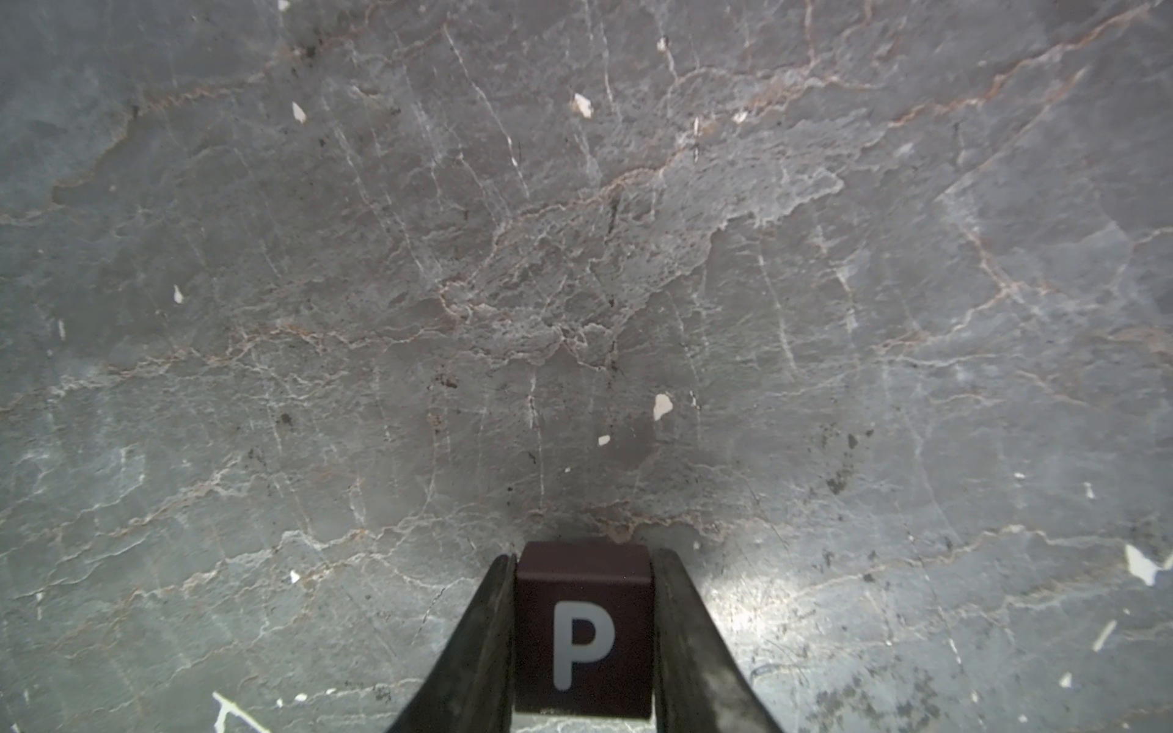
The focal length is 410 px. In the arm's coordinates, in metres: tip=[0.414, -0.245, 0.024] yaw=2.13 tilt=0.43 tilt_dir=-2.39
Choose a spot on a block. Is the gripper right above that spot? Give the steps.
Block: pixel (584, 586)
Going straight down, the gripper lands at: (585, 583)
Gap right in the image ≈ 0.001 m
Gap up in the image ≈ 0.007 m
Image right, in the arm's axes = (cos(yaw), sin(yaw)) = (cos(2.13), sin(2.13)) = (-0.531, 0.848)
Image up, in the arm's axes = (-sin(yaw), cos(yaw)) = (-0.848, -0.531)
Move = gap right × image right + gap up × image up = 0.001 × (-0.531, 0.848) + 0.007 × (-0.848, -0.531) = (-0.006, -0.003) m
New position = tip + move = (0.414, -0.245) + (-0.006, -0.003) = (0.408, -0.248) m
Length of the move = √((-0.006)² + (-0.003)²) = 0.007 m
Lined up (within 0.02 m)? 0.007 < 0.02, so yes
